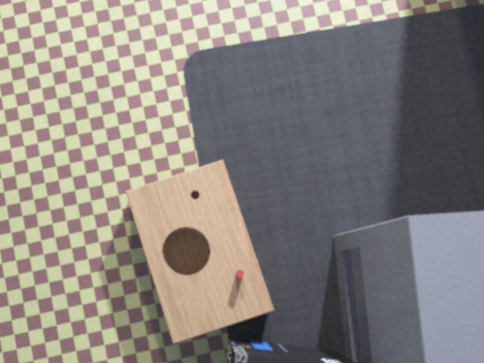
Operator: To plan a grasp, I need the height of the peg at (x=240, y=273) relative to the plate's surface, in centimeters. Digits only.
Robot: 1
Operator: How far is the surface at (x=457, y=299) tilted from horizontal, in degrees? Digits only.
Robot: 0
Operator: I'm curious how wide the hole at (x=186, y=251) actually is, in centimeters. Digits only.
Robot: 3
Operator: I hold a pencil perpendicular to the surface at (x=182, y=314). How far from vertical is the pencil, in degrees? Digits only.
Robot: 0
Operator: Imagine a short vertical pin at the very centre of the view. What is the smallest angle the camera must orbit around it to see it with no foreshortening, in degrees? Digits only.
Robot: 80
